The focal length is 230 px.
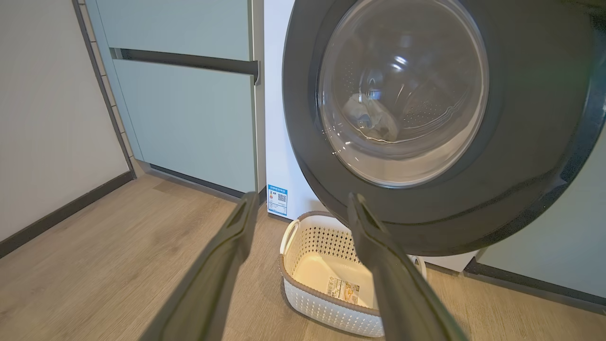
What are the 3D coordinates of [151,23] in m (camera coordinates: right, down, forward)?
(-0.395, -0.375, 0.588)

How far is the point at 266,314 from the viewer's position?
1.786 feet

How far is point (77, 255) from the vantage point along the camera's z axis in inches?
26.22

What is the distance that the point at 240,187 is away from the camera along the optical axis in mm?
781

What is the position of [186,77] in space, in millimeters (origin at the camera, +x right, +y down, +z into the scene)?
(-320, -244, 636)

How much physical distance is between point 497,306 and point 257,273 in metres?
0.636

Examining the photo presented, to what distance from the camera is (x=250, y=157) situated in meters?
0.691

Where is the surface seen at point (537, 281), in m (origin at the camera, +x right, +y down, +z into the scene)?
(0.602, 0.295, 0.555)

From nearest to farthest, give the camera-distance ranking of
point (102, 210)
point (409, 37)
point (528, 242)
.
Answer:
point (409, 37) → point (528, 242) → point (102, 210)

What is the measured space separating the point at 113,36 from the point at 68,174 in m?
0.491

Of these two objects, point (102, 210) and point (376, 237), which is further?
point (102, 210)

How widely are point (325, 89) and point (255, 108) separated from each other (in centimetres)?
19.3

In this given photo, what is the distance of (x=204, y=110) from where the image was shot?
669 millimetres

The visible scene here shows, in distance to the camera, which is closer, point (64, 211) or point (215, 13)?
point (215, 13)

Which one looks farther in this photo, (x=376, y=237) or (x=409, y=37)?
(x=409, y=37)

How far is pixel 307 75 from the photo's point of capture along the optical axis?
499 mm

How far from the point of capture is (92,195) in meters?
0.855

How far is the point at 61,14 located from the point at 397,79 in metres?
0.900

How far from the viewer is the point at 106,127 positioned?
0.816 m

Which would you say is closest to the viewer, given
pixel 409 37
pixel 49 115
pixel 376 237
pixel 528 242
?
pixel 376 237

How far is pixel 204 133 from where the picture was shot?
0.717 metres

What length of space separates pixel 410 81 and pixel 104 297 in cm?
88.5

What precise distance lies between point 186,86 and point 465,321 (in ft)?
3.115
